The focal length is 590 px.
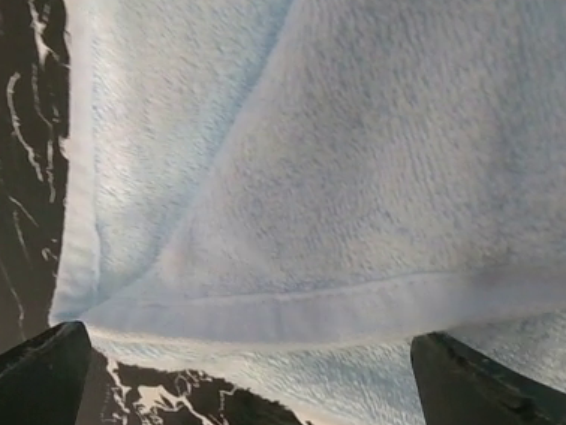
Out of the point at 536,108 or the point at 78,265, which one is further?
the point at 78,265

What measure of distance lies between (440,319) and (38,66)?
154 millimetres

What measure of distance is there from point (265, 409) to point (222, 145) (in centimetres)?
10.3

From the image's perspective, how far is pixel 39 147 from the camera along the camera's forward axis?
0.217 metres

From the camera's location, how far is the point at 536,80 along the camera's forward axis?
125mm

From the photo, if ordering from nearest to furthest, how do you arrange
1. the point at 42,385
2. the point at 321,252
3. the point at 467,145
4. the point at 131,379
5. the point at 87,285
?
the point at 42,385 → the point at 467,145 → the point at 321,252 → the point at 87,285 → the point at 131,379

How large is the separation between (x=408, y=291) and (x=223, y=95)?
0.072 m

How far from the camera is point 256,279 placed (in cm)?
17.1

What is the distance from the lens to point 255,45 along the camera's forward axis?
0.153m

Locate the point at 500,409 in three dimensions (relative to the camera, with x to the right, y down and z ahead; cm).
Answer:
(3.7, 3.3, 9.7)

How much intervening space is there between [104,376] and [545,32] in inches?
8.77

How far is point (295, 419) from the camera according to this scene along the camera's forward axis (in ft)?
0.676

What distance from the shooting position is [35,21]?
7.58 inches

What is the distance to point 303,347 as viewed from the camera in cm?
17.0

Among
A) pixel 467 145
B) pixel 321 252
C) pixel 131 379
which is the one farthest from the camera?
pixel 131 379

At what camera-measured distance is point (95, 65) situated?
178 mm

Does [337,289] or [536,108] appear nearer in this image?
[536,108]

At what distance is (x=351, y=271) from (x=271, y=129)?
43 millimetres

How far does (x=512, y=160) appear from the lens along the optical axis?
131mm

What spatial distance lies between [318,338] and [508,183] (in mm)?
67

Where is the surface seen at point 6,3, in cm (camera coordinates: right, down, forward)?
(-9.2, -6.9, 19.6)

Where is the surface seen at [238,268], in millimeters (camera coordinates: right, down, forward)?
(-13, 17, 173)

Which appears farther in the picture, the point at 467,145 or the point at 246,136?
the point at 246,136
